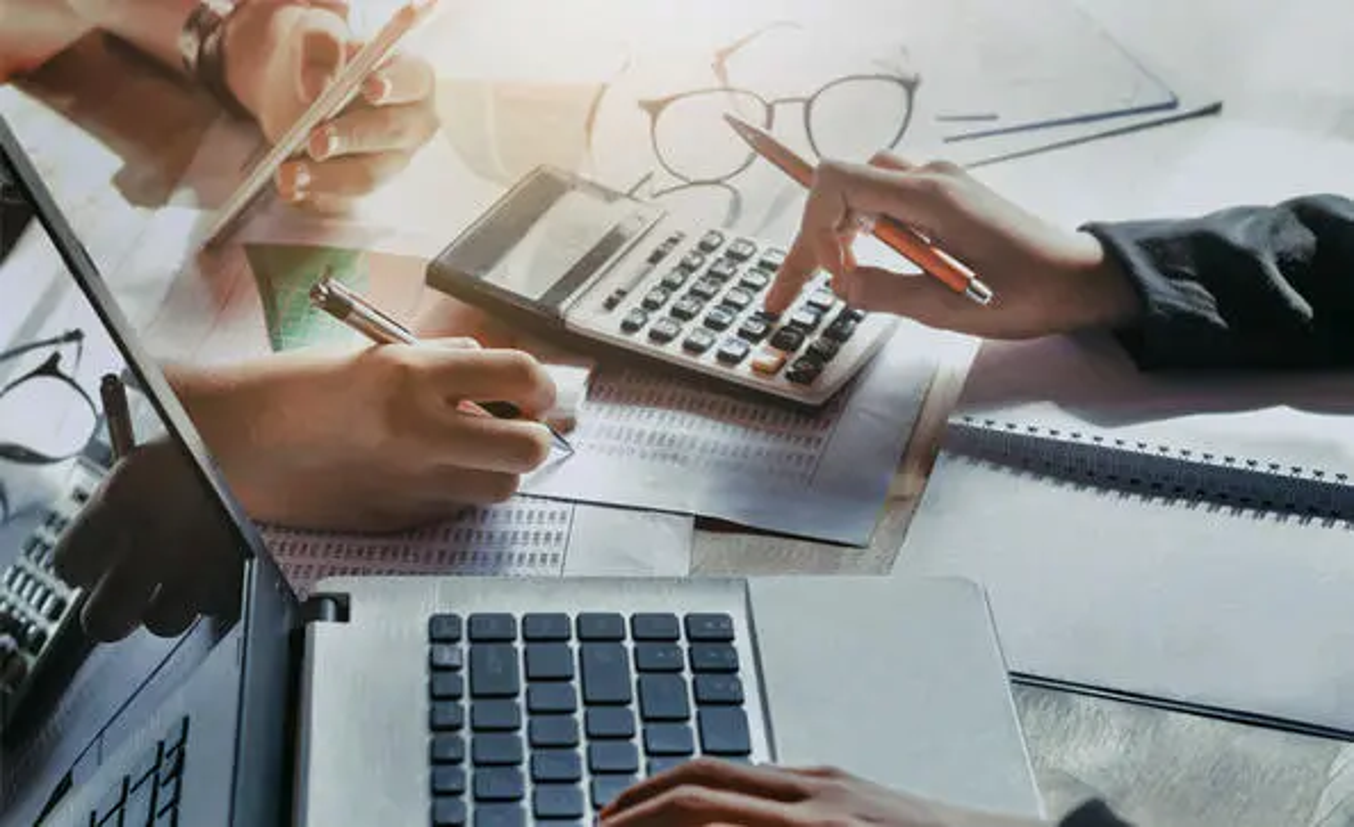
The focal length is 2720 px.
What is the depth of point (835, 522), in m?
1.120
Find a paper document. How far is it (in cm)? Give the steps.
Location: (500, 543)
Endpoints: (272, 552), (691, 534)
Span in pixels = √((691 - 272)² + (552 - 534)²) = 419 px
True span ≈ 17.2 cm
Depth = focal length · true span / span in pixels = 2720 · 17.2 / 419 = 111.7 cm
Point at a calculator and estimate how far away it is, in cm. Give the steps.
Location: (655, 290)
Endpoints: (459, 235), (874, 354)
Span in pixels = √((874 - 459)² + (354 - 235)²) = 432 px
True span ≈ 19.2 cm
Depth = focal length · true span / span in pixels = 2720 · 19.2 / 432 = 120.9 cm
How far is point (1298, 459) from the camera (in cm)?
114.6
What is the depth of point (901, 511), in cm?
112.6
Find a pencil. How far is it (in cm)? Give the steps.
Location: (878, 224)
Endpoints: (726, 117), (990, 301)
Span in pixels = √((990 - 726)² + (301 - 117)²) = 322 px
True span ≈ 14.4 cm
Depth = focal length · true span / span in pixels = 2720 · 14.4 / 322 = 121.6 cm
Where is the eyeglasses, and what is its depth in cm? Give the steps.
Location: (824, 121)
Endpoints: (650, 140), (910, 105)
Span in pixels = √((910 - 650)² + (140 - 105)²) = 262 px
True span ≈ 13.0 cm
Depth = focal length · true span / span in pixels = 2720 · 13.0 / 262 = 135.0 cm
